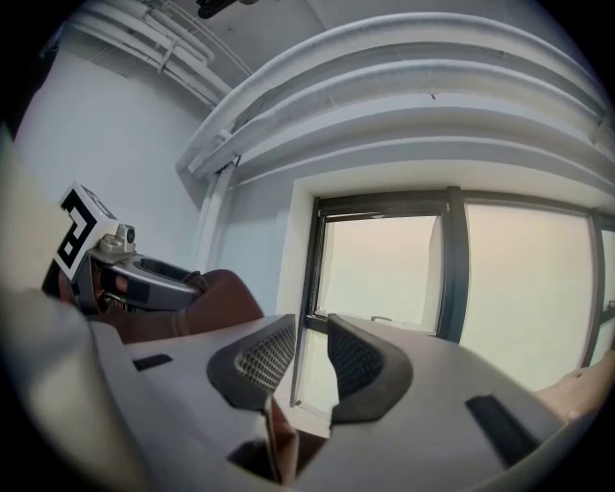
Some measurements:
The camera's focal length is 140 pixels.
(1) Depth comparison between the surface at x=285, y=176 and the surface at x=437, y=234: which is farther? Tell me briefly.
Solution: The surface at x=285, y=176 is the farther one.
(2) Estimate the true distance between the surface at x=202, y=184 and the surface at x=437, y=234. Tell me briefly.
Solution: Roughly 2.081 m in a straight line.
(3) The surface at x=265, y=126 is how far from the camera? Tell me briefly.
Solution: Approximately 0.644 m.
